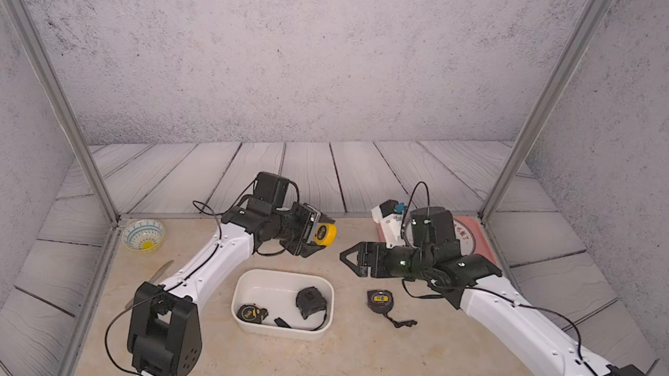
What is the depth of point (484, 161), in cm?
113.7
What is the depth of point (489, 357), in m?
0.93
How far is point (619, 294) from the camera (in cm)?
79.6
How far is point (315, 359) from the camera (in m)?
0.93
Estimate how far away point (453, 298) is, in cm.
59.3
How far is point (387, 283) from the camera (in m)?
1.07
